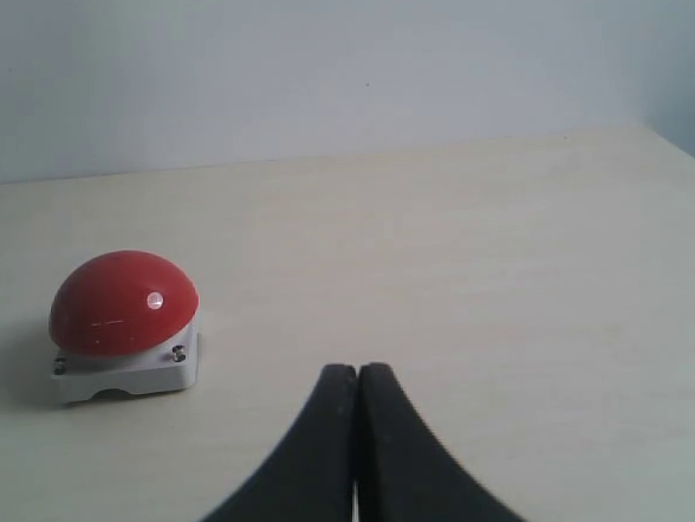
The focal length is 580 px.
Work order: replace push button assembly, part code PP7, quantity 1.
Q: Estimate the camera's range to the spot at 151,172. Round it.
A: It's about 68 cm away.
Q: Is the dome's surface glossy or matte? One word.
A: Glossy
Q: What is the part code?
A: The part code is PP7.
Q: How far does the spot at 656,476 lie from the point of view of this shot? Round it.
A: About 32 cm.
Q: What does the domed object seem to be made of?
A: Shiny plastic
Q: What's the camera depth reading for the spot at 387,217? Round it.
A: Somewhere near 57 cm.
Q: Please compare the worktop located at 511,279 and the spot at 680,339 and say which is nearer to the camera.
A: the spot at 680,339
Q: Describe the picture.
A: A red dome-shaped button on a pale grey base sits on a light tabletop in front of a plain pale wall, with dark gripper fingers at the bottom edge.
